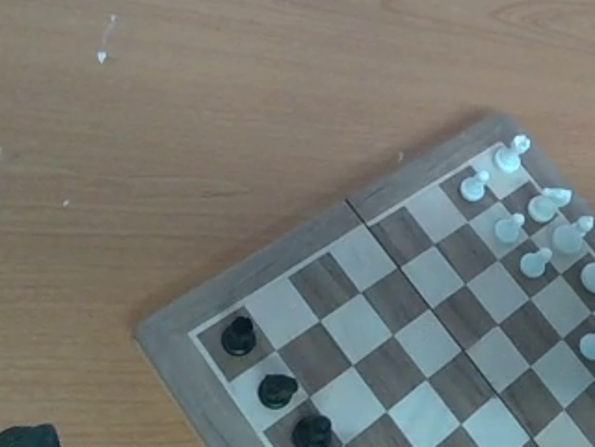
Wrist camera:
how far away is the spot at column 439, row 244 from the camera in this shot
Measure in cm. Digits only.
43.9

Distance of the spot at column 590, row 433 from the lens? Measure in cm. Digits only.
40.2

How much farther away does the spot at column 391, row 120 sit than the spot at column 443, row 306? Measure in cm. Digits only.
8.2

Checking: how far is the spot at column 38, row 45 from my camera right now? Measure in cm. Digits only.
48.3

Compute the depth of the spot at column 406, row 289 in camera coordinates. Measure in cm. Digits only.
42.3

How far apart are the spot at column 439, row 244 and the spot at column 348, row 256 in real space, point to point? Measure in cm. Digits only.
5.8

I want to know how far the spot at column 348, row 256 is from the camera. Measure in cm. Digits only.
42.7

